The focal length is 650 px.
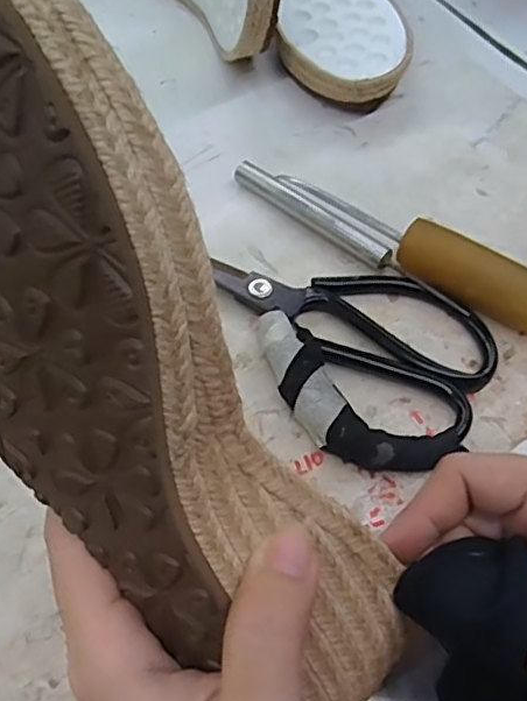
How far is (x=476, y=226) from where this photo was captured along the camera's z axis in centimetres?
36.4

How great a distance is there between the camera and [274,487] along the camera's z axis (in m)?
0.190

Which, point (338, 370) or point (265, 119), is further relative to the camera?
point (265, 119)

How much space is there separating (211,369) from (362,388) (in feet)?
0.529

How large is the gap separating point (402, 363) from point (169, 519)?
176 mm

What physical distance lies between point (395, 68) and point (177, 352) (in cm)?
31.7

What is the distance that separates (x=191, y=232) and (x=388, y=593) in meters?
0.136

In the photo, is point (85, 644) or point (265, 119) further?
point (265, 119)

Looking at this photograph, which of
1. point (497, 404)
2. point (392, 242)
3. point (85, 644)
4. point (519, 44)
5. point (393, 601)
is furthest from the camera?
point (519, 44)

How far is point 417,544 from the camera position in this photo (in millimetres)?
215

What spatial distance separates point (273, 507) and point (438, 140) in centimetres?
29.9

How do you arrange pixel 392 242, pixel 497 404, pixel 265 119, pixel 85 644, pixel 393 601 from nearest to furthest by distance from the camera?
pixel 85 644 < pixel 393 601 < pixel 497 404 < pixel 392 242 < pixel 265 119

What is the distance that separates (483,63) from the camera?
0.447 meters

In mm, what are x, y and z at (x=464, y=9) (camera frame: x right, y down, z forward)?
(148, -250, 481)

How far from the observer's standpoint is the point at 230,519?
0.580 feet

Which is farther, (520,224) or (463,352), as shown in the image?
(520,224)

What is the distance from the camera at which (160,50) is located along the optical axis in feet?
1.475

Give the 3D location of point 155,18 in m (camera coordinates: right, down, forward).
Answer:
(-0.075, -0.233, 0.465)

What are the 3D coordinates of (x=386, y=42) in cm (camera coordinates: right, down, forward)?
(7.8, -19.3, 41.3)

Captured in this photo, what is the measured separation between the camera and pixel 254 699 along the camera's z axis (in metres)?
0.150

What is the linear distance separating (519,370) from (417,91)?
0.212 meters

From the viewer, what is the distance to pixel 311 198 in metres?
0.354

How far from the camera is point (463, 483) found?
0.701ft
